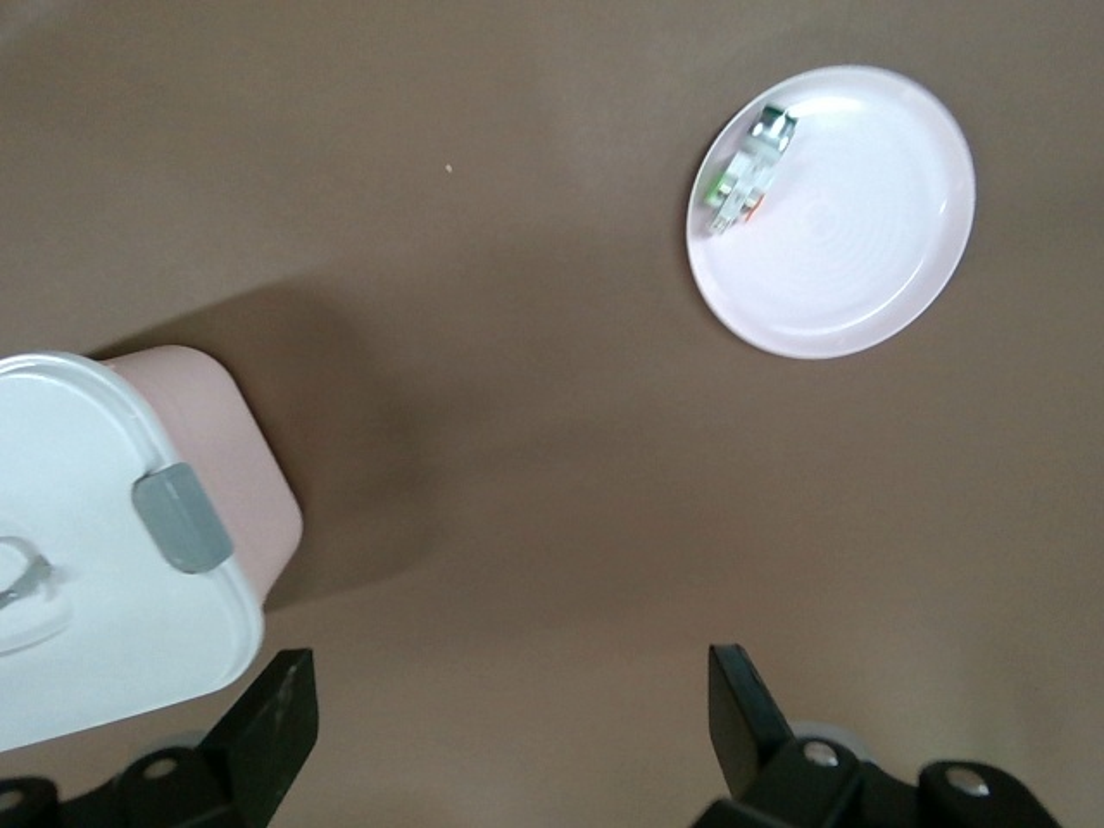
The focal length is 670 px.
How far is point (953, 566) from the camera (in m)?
0.53
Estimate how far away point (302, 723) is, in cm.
14.1
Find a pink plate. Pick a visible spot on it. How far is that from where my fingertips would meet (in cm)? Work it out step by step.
Where the fingertips would meet: at (511, 659), depth ~ 16.4 cm
Pink plate: at (847, 216), depth ~ 45.2 cm
Forward = object depth - fingertip depth = 45.2 - 16.4 = 28.8 cm
Right of the fingertips ~ 21.0 cm
Down from the fingertips ~ -19.6 cm
Total distance = sqrt(forward**2 + right**2 + down**2) = sqrt(28.8**2 + 21.0**2 + (-19.6)**2) = 40.7 cm
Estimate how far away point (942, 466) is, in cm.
50.6
